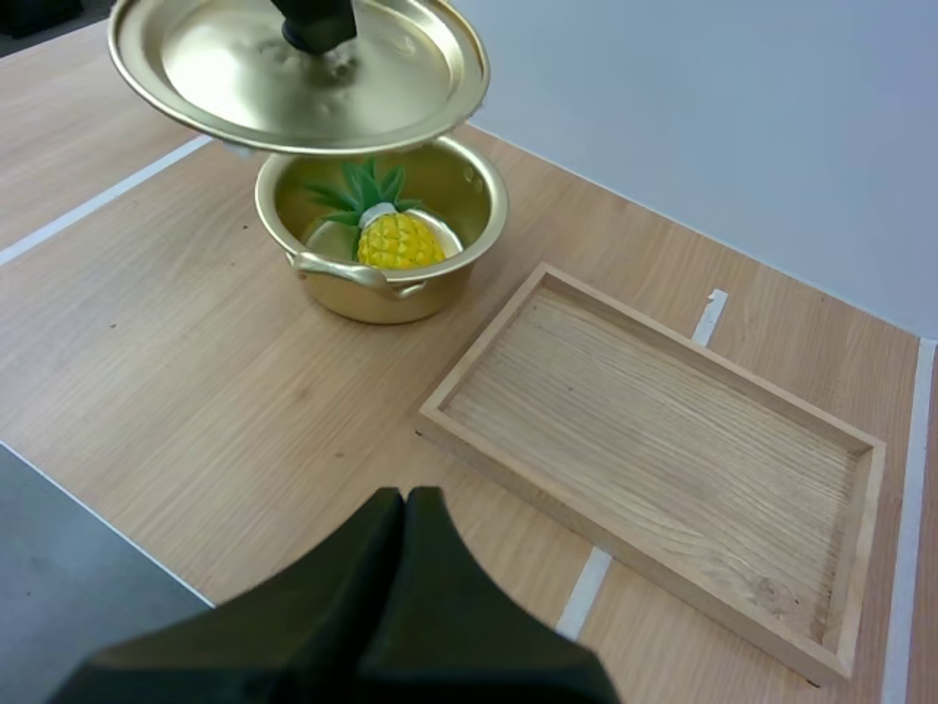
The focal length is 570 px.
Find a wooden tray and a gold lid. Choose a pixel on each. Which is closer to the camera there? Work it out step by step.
Wooden tray: at (714, 483), depth ≈ 35.5 cm
Gold lid: at (213, 62), depth ≈ 26.1 cm
Depths: 26.1 < 35.5
Answer: gold lid
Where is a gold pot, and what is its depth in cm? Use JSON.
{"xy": [460, 189], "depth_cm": 44.0}
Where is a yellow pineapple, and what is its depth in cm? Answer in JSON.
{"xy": [392, 238], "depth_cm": 37.7}
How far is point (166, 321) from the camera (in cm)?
38.4
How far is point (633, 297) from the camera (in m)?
0.45
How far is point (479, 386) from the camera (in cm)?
37.6
